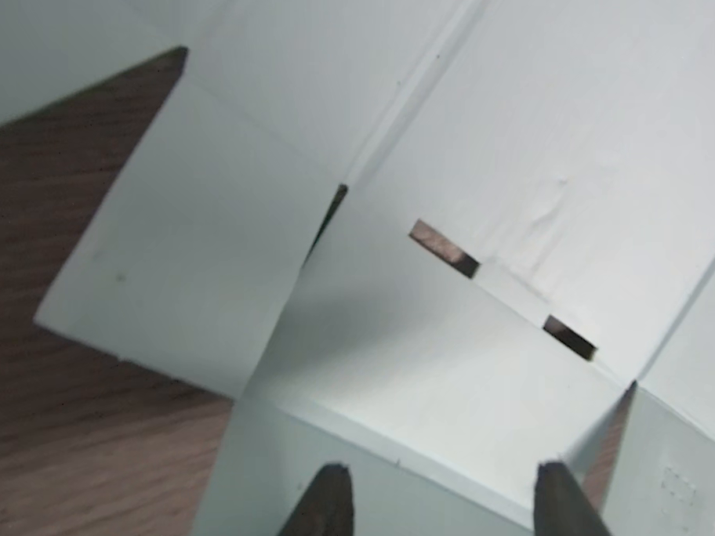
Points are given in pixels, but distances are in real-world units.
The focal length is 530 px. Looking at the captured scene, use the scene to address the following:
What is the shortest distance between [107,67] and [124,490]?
0.271 feet

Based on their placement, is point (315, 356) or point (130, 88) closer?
point (130, 88)

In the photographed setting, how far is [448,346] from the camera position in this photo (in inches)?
5.20

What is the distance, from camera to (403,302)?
12.5cm

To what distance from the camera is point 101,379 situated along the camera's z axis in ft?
0.382

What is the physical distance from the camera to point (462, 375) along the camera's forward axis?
0.447 feet

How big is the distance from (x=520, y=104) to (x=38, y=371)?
11.1 cm

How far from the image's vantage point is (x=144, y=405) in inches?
4.76

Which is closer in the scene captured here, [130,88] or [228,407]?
[130,88]

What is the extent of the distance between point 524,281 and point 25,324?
10.6cm

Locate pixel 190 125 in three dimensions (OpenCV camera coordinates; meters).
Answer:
(-0.030, -0.025, 0.102)

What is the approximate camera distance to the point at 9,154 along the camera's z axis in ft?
0.319

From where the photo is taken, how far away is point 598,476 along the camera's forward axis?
0.159 meters

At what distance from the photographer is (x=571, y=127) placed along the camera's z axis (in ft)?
0.392

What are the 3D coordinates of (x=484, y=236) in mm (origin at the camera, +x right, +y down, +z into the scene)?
(31, -8, 124)

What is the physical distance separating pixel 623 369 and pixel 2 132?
155mm

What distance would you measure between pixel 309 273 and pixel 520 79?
0.063m

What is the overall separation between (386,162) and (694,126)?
0.287 ft

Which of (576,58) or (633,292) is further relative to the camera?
(633,292)

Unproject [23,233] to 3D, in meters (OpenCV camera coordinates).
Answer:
(-0.058, -0.007, 0.103)

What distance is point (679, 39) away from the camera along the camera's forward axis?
0.119m
